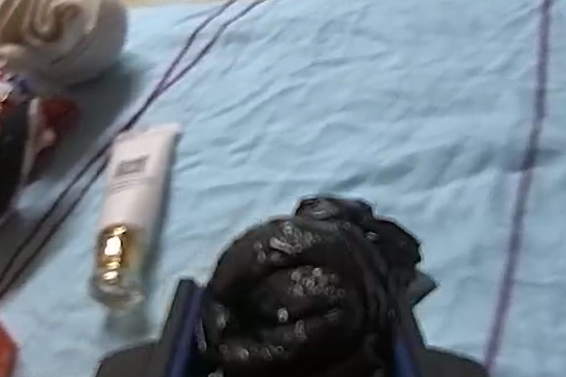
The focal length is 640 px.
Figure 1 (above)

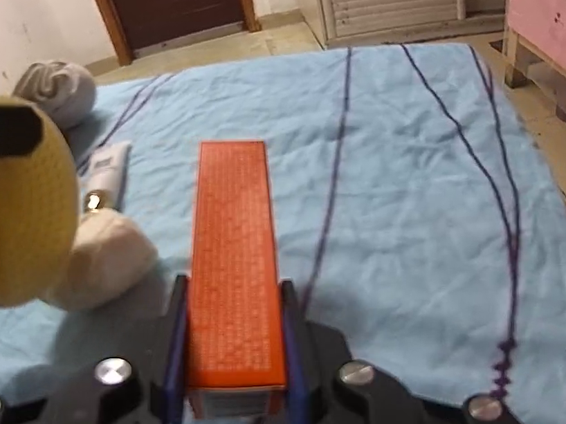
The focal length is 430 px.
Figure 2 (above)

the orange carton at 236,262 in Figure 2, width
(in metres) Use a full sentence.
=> The estimated width of the orange carton at 236,262 in Figure 2 is 0.024 m.
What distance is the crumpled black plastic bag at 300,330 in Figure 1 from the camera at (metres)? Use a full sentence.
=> The distance between the lens and the crumpled black plastic bag at 300,330 in Figure 1 is 0.096 m.
